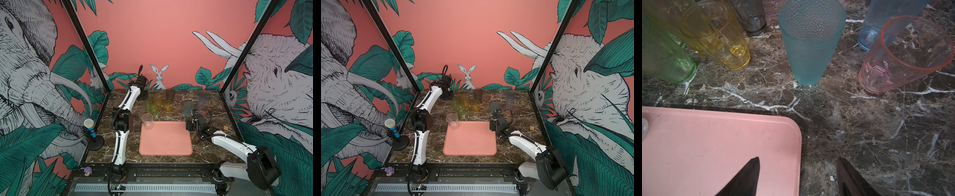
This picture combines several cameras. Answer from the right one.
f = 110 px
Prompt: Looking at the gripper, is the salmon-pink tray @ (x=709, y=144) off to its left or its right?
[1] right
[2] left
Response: 2

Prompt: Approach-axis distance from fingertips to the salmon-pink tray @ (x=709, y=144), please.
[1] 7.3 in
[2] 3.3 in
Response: 2

